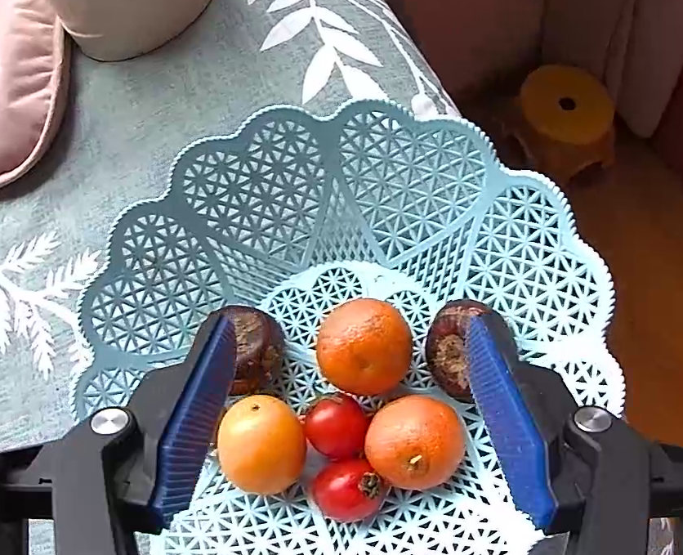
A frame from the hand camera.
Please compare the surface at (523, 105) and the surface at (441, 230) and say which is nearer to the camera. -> The surface at (441, 230) is the nearer one.
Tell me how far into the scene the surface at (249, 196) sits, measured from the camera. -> It's roughly 227 mm from the lens.
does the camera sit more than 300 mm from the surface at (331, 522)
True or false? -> False
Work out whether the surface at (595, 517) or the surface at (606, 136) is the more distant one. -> The surface at (606, 136) is farther.
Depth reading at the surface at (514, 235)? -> Roughly 198 mm from the viewpoint.
